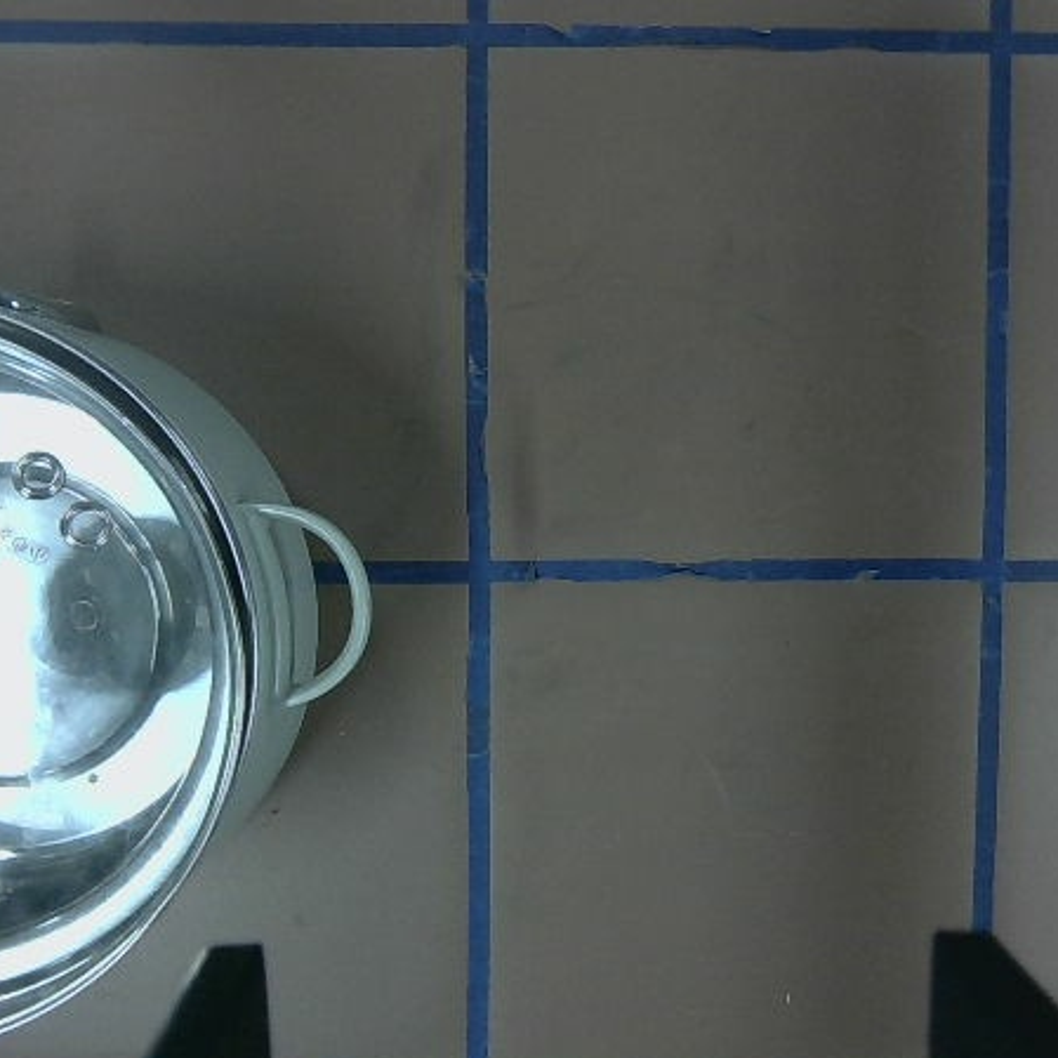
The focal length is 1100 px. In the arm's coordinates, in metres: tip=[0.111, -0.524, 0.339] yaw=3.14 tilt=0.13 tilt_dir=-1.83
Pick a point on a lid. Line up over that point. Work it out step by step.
Lid: pixel (1, 705)
Spot straight below the gripper: (518, 700)
Offset right in the image ≈ -0.214 m
Offset up in the image ≈ 0.009 m
Image right, in the arm's axes = (cos(yaw), sin(yaw)) = (cos(3.14), sin(3.14)) = (-1.000, 0.002)
Image up, in the arm's axes = (-sin(yaw), cos(yaw)) = (-0.002, -1.000)
Move = offset right × image right + offset up × image up = -0.214 × (-1.000, 0.002) + 0.009 × (-0.002, -1.000) = (0.214, -0.009) m
Goal = tip + move = (0.111, -0.524) + (0.214, -0.009) = (0.325, -0.533) m
Length of the move = √(0.214² + (-0.009)²) = 0.214 m
Lined up to begin with (within 0.02 m)? 0.214 ≥ 0.02, so no
